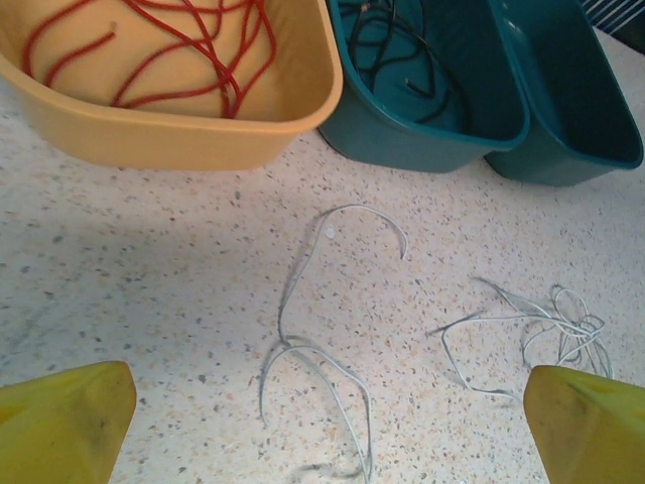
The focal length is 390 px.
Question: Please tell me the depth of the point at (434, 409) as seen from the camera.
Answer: Around 24.7 centimeters.

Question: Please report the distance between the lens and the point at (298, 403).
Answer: Around 21.1 centimeters.

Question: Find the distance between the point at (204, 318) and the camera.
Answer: Around 20.4 centimeters.

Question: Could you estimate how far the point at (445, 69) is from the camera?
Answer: Around 35.6 centimeters.

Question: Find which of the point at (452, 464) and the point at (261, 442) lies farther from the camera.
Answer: The point at (452, 464).

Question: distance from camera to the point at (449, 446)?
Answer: Around 24.3 centimeters.

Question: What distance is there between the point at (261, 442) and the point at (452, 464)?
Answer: Around 12.4 centimeters.

